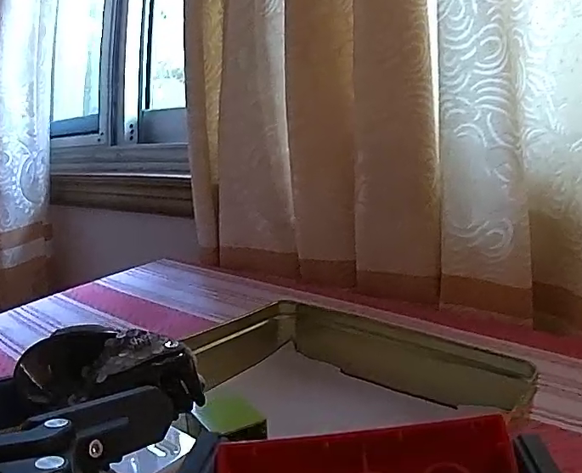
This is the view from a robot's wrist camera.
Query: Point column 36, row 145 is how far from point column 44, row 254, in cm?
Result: I get 20.8 cm.
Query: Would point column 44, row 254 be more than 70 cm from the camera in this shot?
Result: Yes
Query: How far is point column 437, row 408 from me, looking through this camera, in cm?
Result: The camera is 31.5 cm from point column 437, row 408.
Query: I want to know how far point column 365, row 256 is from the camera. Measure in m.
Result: Roughly 0.538 m.
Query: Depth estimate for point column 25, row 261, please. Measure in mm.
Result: I'd say 901 mm.
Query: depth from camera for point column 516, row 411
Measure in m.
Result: The depth is 0.230 m.
